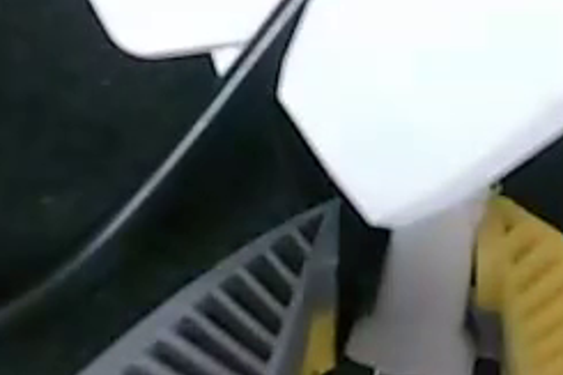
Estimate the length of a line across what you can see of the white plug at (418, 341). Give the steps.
Physical span ≈ 1.5 cm
Edges: (348, 339), (474, 344)
Span in the image = √((474 − 348)² + (344 − 339)²) = 126 px
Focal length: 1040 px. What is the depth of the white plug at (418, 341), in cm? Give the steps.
Depth = focal length × physical span ÷ span in the image = 1040 × 1.5 ÷ 126 = 12.4 cm
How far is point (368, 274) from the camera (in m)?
0.12
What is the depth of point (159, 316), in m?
0.10
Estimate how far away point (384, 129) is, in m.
0.10
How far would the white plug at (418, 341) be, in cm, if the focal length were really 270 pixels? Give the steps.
Depth = focal length × physical span ÷ span in the image = 270 × 1.5 ÷ 126 = 3.2 cm
